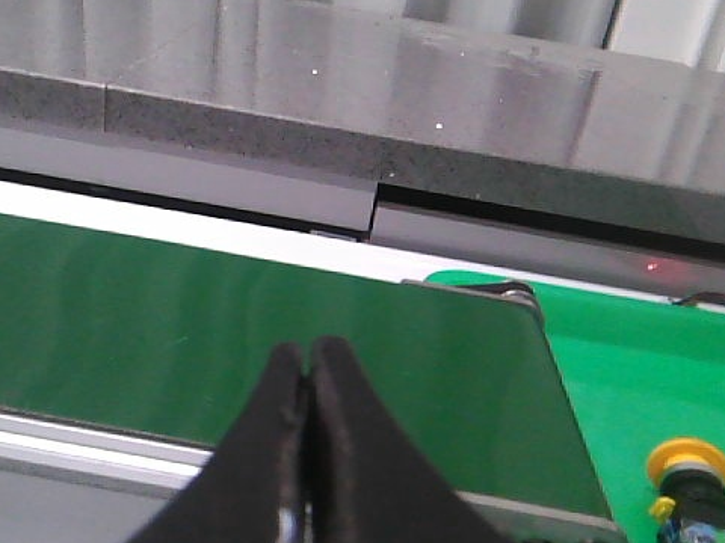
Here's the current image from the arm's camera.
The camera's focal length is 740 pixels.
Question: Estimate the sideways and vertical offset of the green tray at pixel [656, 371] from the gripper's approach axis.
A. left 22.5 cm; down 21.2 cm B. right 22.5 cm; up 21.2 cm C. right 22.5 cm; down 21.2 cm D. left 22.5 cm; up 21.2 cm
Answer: C

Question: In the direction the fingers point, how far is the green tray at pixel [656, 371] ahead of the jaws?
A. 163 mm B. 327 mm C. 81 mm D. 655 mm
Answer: B

